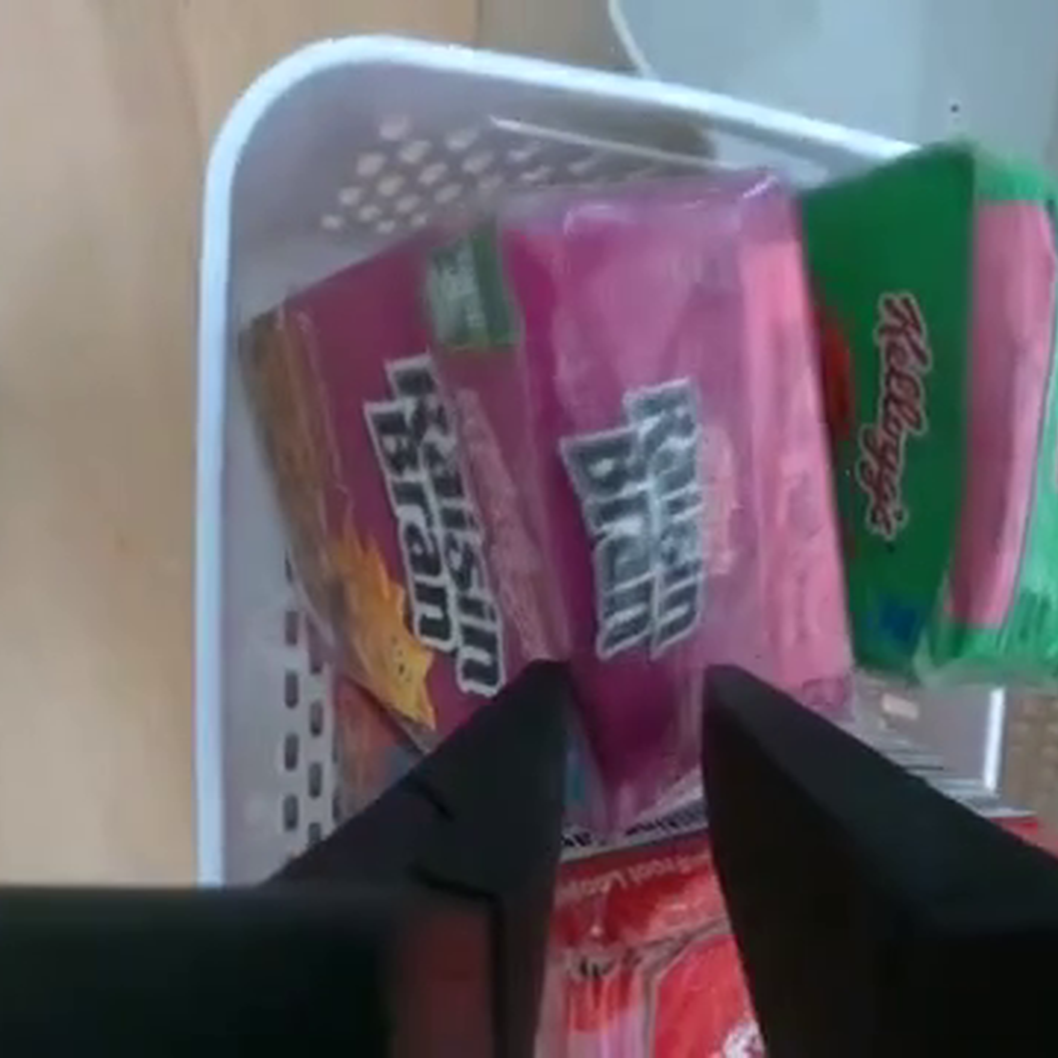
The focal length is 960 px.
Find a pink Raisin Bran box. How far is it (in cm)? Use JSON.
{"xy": [539, 392], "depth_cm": 9.5}
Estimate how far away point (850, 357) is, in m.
0.13
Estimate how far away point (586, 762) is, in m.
0.10
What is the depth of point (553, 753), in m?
0.09
